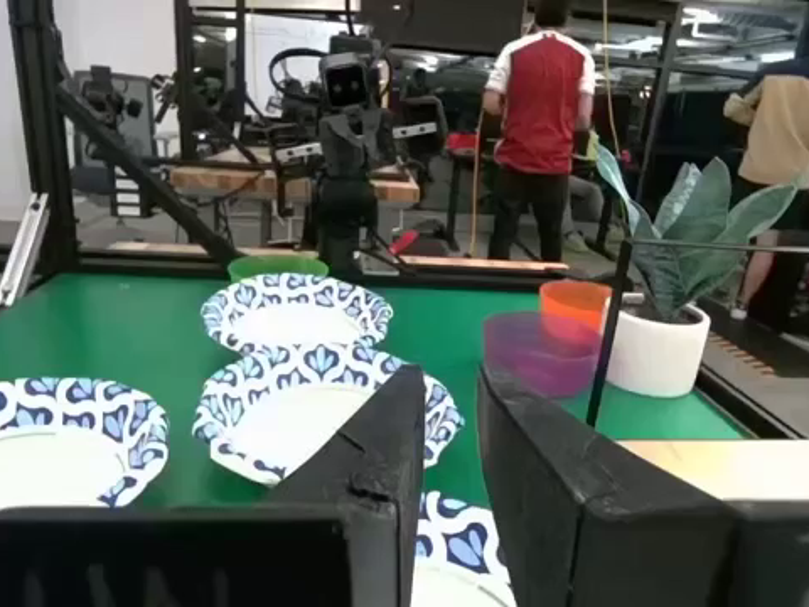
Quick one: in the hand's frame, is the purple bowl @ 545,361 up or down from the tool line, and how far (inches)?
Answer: down by 6.8 inches
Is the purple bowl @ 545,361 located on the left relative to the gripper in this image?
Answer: no
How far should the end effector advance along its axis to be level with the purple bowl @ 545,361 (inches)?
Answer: 14.4 inches
